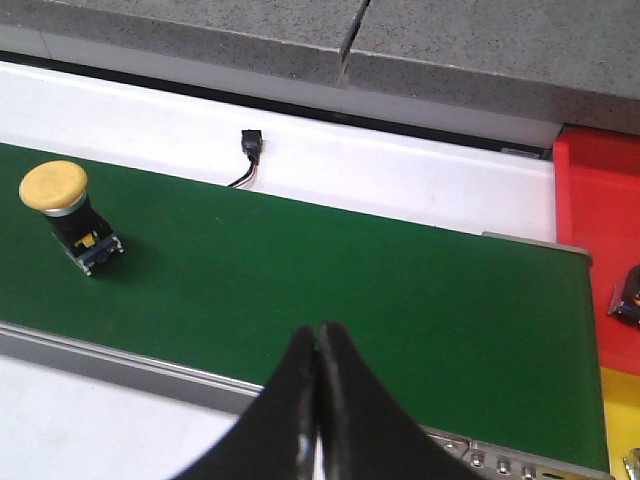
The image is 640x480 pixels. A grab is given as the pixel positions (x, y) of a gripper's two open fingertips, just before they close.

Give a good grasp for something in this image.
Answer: [[22, 235], [116, 191]]

